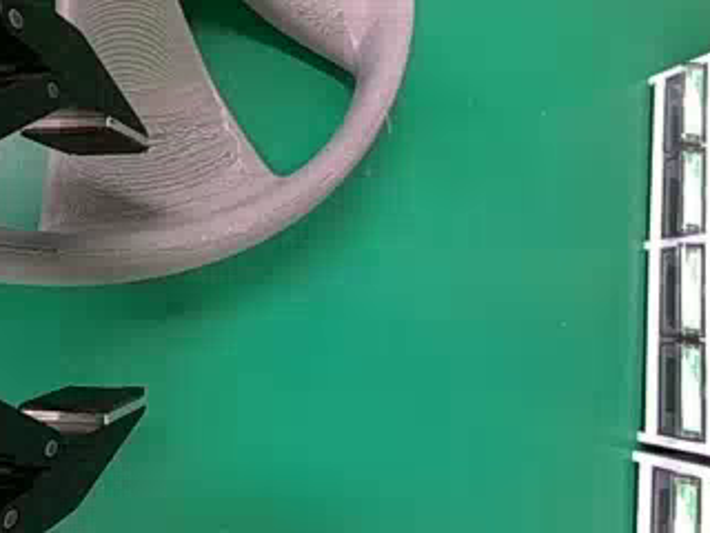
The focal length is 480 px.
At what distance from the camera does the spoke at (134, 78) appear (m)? roughly 0.23 meters
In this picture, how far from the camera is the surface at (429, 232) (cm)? roughly 31 centimeters
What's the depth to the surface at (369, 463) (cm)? roughly 28 centimeters
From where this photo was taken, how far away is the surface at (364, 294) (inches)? roughly 11 inches
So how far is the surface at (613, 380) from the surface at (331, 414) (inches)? roughly 10 inches
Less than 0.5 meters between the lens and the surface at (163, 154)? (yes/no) yes
